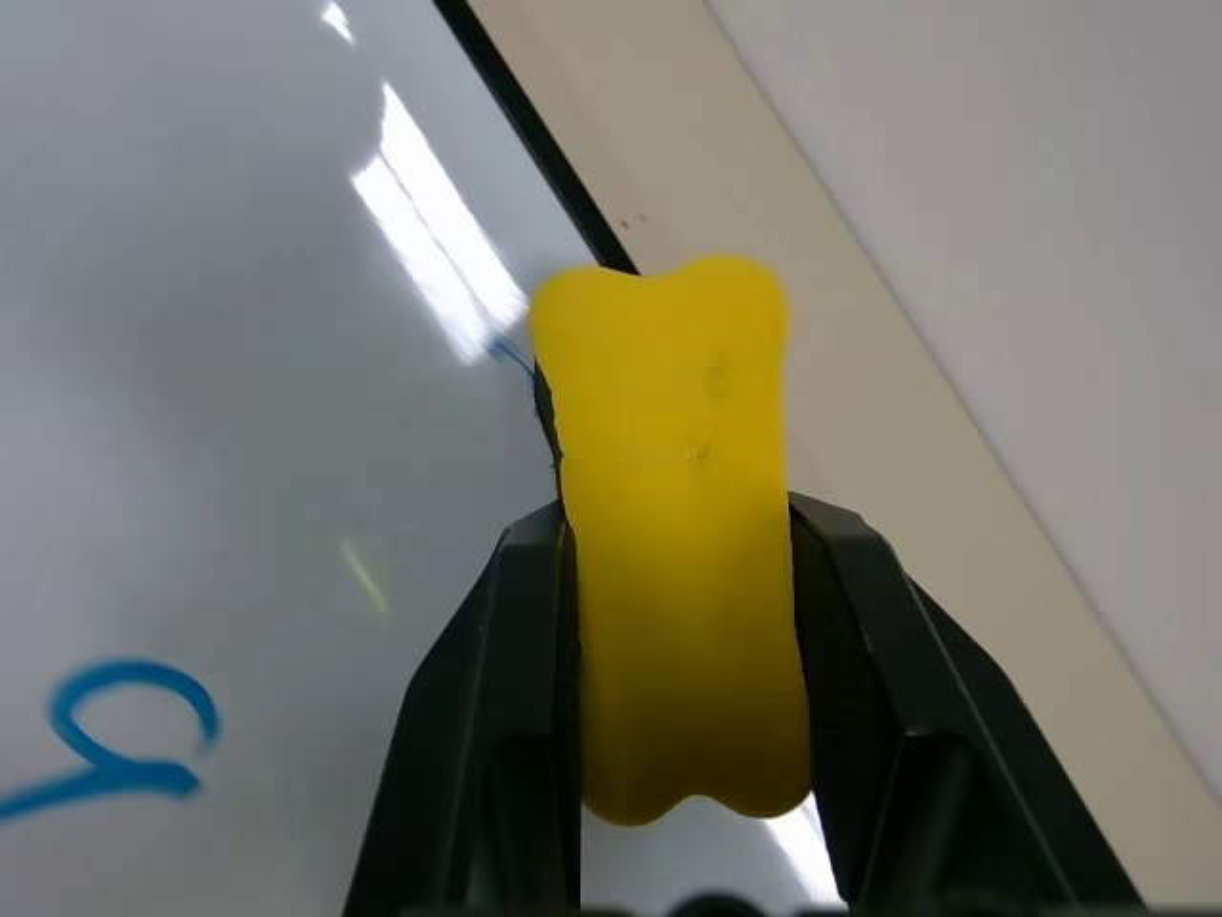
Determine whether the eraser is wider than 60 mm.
No.
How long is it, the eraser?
~61 mm.
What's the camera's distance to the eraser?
~92 mm.
